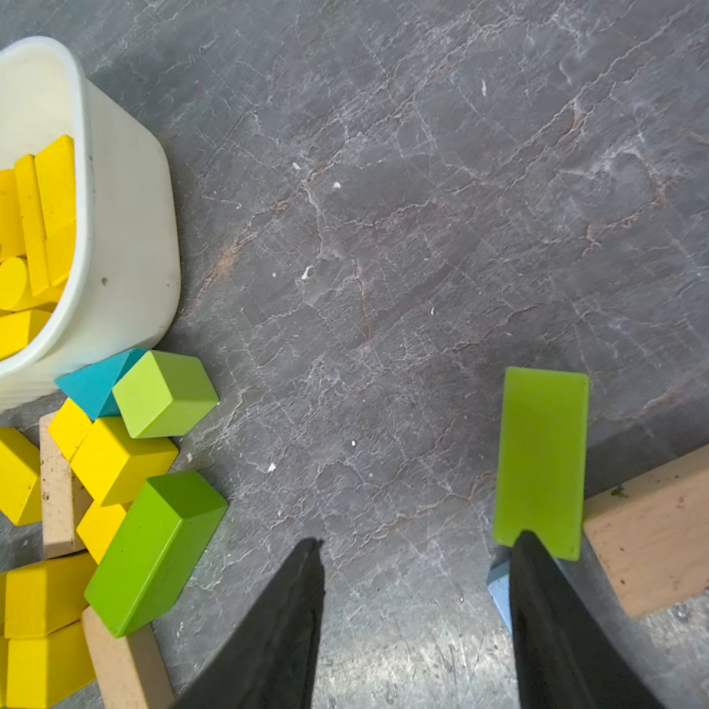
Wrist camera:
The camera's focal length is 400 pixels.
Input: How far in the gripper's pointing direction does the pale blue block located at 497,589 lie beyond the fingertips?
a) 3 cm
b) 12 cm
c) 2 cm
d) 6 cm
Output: a) 3 cm
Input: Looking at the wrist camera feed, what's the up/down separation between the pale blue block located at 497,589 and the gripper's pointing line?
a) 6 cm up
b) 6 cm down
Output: b) 6 cm down
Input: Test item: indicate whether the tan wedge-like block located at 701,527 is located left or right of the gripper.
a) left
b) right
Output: b) right
